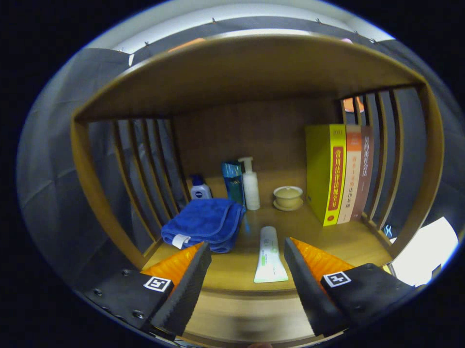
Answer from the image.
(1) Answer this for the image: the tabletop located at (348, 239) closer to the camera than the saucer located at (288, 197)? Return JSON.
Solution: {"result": true}
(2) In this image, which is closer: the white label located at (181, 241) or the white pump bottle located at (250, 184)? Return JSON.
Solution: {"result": "white label"}
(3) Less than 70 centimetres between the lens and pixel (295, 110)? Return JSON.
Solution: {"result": true}
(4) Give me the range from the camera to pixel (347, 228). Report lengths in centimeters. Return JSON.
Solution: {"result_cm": 36.7}
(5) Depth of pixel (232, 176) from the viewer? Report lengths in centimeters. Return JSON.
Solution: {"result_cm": 51.4}
